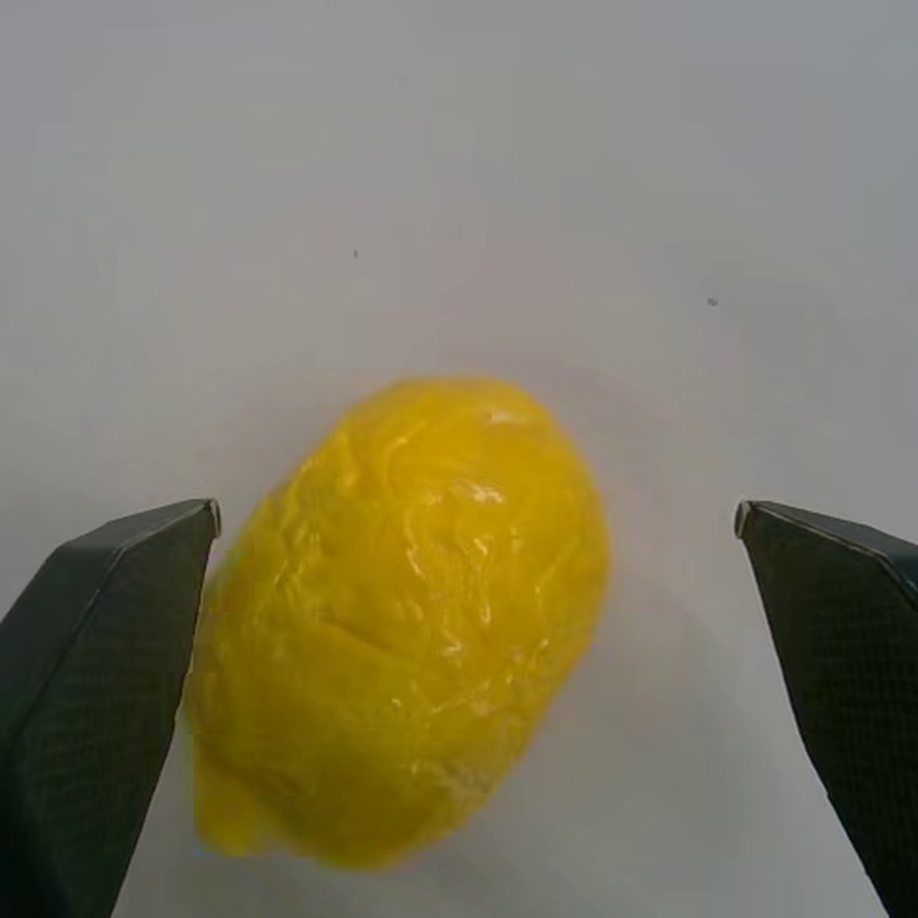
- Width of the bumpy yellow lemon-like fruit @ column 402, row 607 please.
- about 1.7 in
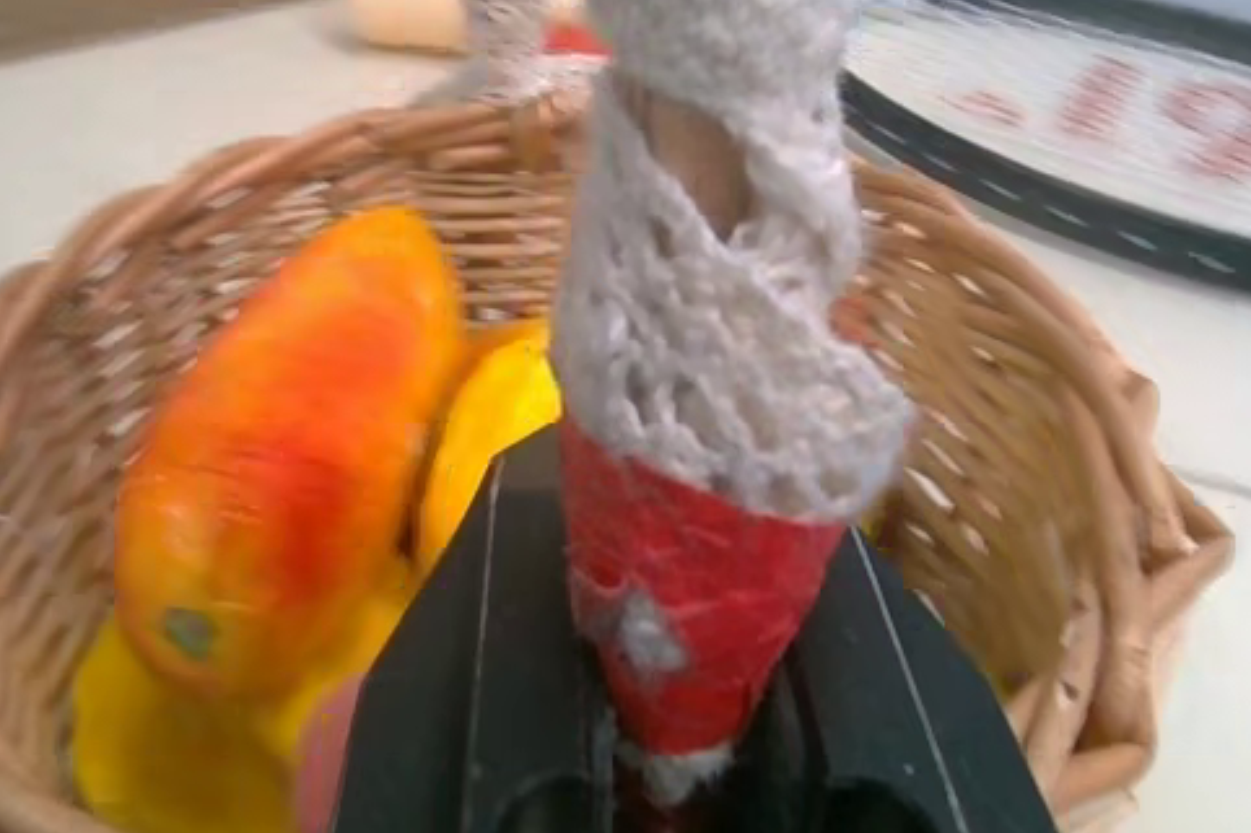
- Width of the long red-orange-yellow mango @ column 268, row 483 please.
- about 1.7 in
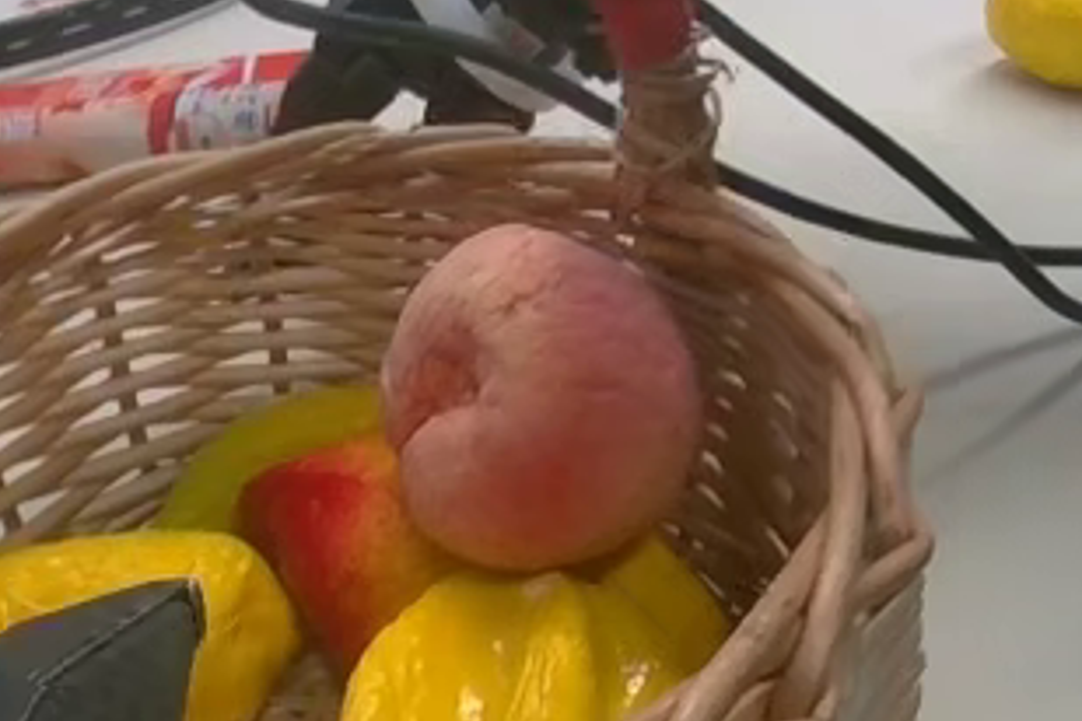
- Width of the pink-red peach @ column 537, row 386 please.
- about 2.0 in
